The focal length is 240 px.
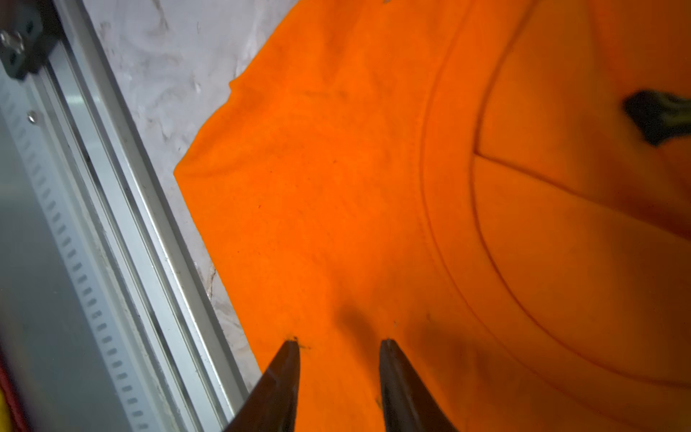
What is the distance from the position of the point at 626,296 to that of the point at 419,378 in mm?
77

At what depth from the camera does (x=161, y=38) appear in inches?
6.06

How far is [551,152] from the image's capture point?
0.278 feet

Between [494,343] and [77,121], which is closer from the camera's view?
[494,343]

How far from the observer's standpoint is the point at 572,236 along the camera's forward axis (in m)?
0.086

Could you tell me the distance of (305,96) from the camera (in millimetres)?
111

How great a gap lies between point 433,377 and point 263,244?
0.103 metres

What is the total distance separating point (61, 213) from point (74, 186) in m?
0.036

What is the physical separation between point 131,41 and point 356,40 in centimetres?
16.6

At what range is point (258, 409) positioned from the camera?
0.061 m

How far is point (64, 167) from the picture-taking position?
0.199 metres

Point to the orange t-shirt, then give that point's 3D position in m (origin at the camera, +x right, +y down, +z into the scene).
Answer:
(336,187), at (-0.002, -0.012, 0.114)

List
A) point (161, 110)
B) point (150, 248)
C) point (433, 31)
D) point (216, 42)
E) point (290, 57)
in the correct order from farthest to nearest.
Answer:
point (150, 248) > point (161, 110) > point (216, 42) > point (290, 57) > point (433, 31)

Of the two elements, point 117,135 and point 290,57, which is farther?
point 117,135

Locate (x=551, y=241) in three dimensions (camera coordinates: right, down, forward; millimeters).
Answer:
(77, 9, 88)

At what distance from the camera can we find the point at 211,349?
0.176 m

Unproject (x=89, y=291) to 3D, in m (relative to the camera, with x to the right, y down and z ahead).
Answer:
(-0.224, 0.064, 0.216)

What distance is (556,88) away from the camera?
0.081m
